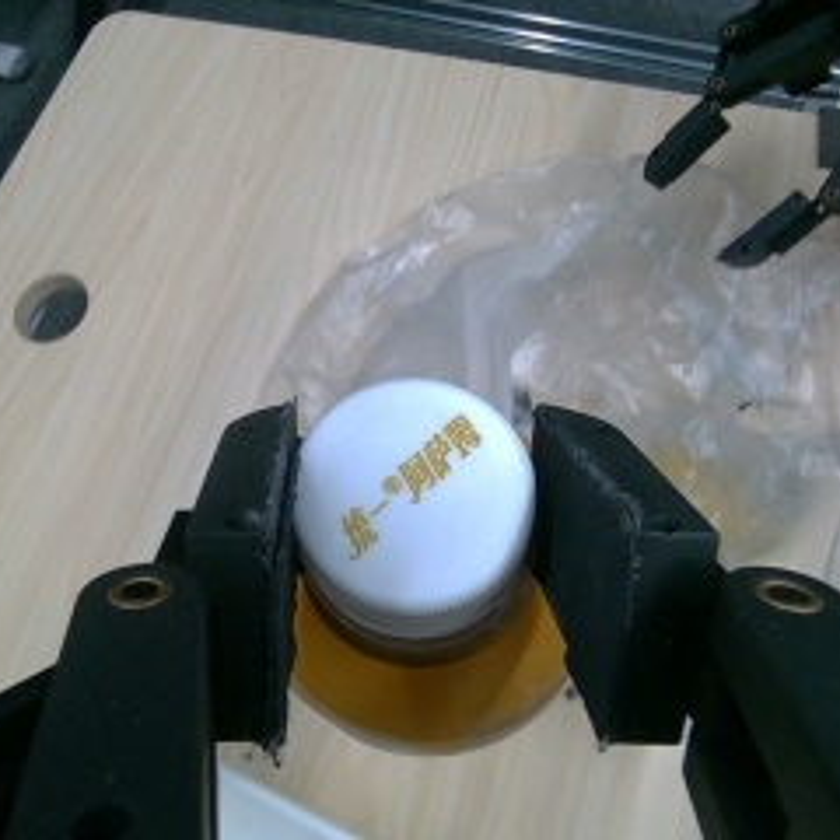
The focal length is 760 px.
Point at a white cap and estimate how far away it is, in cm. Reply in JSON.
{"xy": [414, 509], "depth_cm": 9.2}
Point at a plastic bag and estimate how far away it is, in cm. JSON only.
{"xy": [642, 337], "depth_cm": 38.6}
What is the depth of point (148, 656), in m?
0.062
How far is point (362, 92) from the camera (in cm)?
51.1
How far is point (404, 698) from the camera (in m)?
0.103
